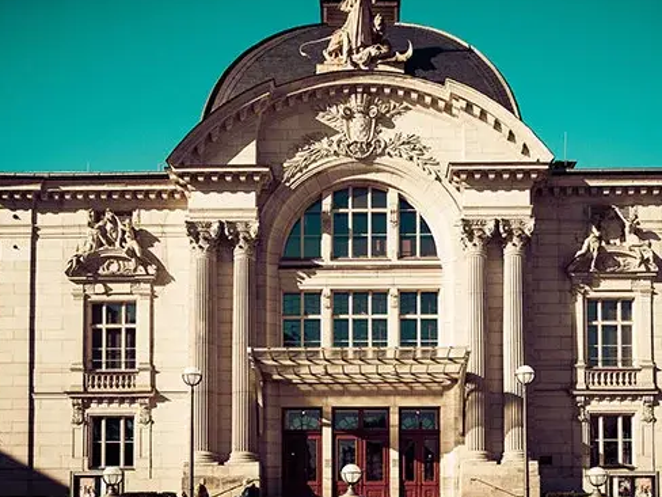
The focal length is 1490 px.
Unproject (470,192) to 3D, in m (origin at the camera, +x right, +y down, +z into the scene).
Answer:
(4.22, -1.71, 45.09)

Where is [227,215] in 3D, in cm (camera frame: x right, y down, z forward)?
(-315, -101, 4529)

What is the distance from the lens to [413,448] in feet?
149

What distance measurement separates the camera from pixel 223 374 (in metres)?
44.9

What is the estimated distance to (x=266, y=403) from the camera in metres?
45.1

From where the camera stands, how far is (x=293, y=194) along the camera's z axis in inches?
1805

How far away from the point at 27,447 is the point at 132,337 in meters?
4.62

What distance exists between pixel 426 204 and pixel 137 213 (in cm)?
905

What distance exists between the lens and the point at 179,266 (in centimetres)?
4629

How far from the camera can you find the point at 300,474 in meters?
45.2

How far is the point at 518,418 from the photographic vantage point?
4378 cm

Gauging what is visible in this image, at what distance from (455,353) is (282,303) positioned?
6.23 meters

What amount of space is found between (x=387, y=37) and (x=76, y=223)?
39.6ft

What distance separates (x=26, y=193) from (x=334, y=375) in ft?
37.6

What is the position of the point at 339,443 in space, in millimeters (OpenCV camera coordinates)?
(269, 5936, 45321)

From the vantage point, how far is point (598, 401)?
148 ft

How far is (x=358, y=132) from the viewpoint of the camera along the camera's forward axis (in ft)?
150

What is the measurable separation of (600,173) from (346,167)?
309 inches
